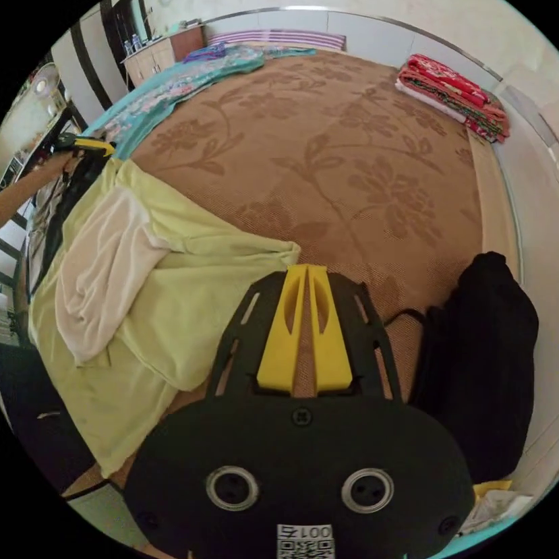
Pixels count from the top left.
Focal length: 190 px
Q1. Say the depth of the spot at pixel column 290, row 253. No need to be exact.
A1. 10 in

Q2. Find a brown mat. Give the pixel, then the depth in inches. Not visible? Then just say "none".
A2. column 351, row 162, 14 in

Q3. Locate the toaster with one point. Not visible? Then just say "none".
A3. none

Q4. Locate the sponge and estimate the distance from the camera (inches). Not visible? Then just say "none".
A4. none

Q5. How far is the spot at pixel column 436, row 311 from where the picture was taken? No need to be exact.
A5. 9 in

